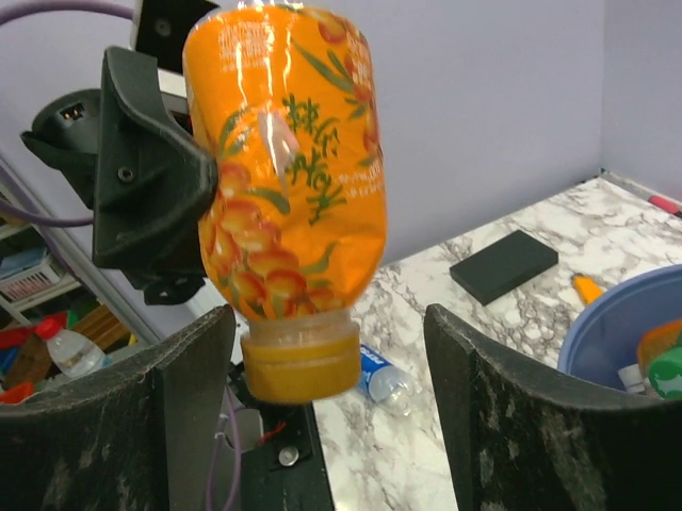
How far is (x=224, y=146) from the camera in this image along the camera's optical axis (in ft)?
0.379

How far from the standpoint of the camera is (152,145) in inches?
6.30

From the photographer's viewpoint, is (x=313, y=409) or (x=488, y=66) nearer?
(x=313, y=409)

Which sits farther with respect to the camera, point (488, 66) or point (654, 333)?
point (488, 66)

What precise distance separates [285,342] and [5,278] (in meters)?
2.738

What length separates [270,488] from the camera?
1.896ft

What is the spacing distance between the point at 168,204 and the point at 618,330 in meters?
0.348

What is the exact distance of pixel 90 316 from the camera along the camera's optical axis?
224.7 centimetres

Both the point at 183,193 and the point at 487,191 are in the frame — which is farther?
the point at 487,191

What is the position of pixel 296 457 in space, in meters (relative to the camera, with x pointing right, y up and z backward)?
(-0.068, -0.286, -0.598)

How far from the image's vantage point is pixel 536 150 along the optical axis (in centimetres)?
86.6

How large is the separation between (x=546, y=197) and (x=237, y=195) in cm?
95.7

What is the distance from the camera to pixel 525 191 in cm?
91.3

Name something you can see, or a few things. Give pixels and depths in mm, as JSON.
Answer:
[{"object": "orange bottle", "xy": [286, 181], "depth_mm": 112}]

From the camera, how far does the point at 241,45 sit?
114 millimetres

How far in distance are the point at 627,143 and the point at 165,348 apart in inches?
38.42

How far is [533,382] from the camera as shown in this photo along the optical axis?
77 millimetres

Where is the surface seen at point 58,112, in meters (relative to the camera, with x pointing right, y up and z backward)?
(-0.171, 0.088, -0.246)
